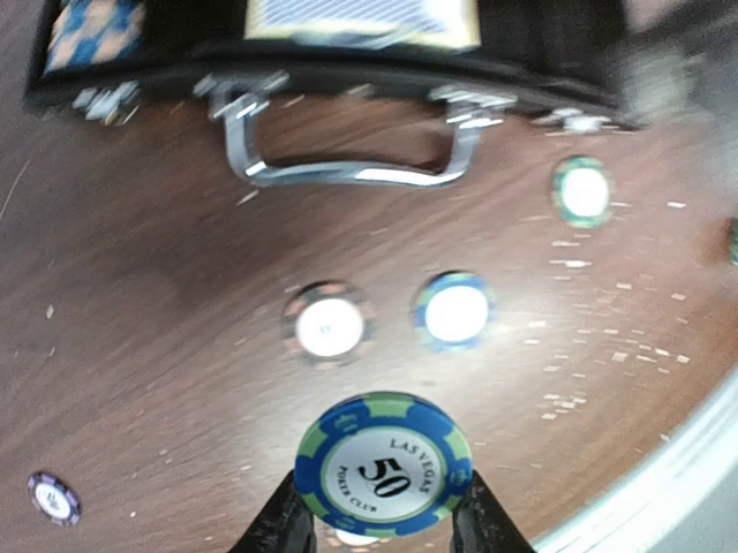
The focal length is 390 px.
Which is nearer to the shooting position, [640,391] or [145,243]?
[145,243]

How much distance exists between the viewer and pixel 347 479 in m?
0.078

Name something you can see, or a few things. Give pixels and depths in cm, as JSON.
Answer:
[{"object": "dark brown wooden table", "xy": [140, 347], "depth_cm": 16.2}, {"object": "blue-patterned card deck", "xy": [363, 17], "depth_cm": 12.8}, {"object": "open black rectangular briefcase-style case", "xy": [347, 78], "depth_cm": 13.3}]

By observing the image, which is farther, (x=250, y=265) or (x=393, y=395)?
(x=250, y=265)

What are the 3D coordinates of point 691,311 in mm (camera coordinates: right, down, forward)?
(233, 18, 225)

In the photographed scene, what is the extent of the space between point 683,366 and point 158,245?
353mm

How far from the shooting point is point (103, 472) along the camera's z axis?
6.52 inches

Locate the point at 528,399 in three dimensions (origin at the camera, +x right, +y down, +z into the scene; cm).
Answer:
(8.6, 6.4, 20.5)

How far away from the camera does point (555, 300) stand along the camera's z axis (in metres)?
0.198

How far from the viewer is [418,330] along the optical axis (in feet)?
0.606

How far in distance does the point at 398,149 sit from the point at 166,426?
0.178 meters

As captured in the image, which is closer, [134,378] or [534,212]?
[134,378]

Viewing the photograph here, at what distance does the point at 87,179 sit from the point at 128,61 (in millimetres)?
65

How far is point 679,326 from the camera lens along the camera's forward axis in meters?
0.224

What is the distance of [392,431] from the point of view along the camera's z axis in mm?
78

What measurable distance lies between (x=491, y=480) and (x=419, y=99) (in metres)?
0.216

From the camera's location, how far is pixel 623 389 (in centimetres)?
22.0

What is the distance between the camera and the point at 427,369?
0.190 m
